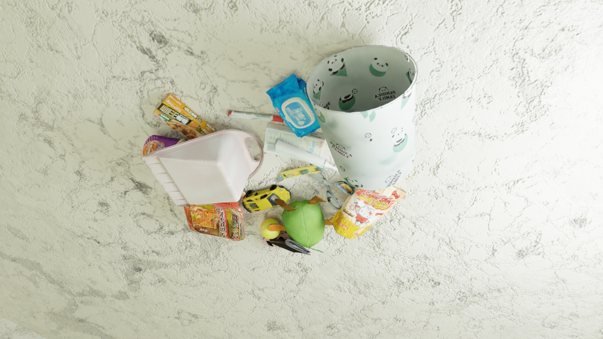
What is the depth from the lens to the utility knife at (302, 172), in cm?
120.4
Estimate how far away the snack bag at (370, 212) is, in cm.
119.5
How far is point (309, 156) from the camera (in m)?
1.117
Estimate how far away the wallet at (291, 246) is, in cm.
135.0
